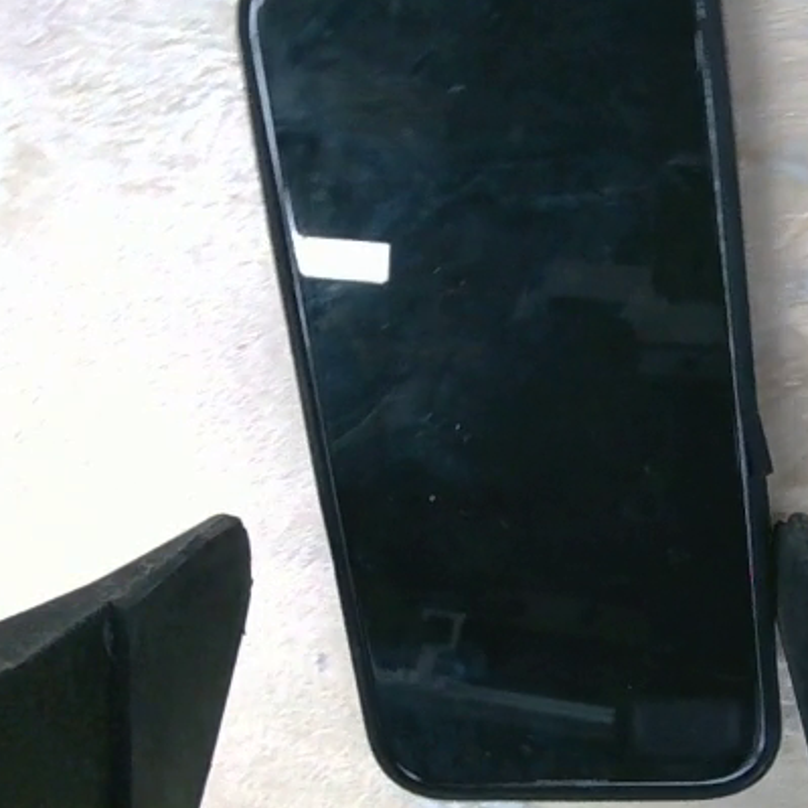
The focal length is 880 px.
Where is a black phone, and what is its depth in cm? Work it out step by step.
Pixel: (487, 77)
Endpoints: (302, 391), (749, 343)
Span in pixels = √((749 − 302)² + (391 − 343)²) = 450 px
Physical span ≈ 7.4 cm
Depth = focal length × physical span / span in pixels = 880 × 7.4 / 450 = 14.5 cm
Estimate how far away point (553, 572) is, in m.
0.150
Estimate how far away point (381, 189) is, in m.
0.139
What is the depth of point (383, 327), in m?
0.144
